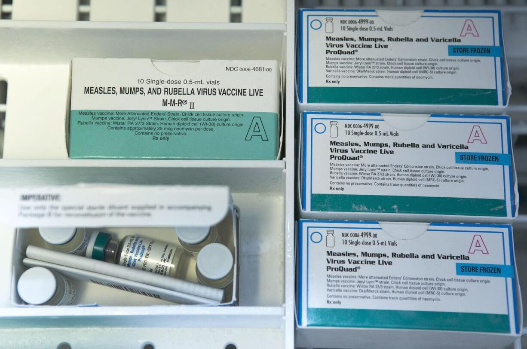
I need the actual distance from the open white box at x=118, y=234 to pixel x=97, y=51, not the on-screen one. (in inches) 3.0 inches
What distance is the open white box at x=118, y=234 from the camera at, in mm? 326 millimeters
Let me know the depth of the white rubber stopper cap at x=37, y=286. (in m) 0.293 meters
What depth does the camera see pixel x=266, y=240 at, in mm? 327 millimeters
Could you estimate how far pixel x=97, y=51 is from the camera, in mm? 332 millimeters
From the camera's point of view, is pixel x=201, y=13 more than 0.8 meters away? no
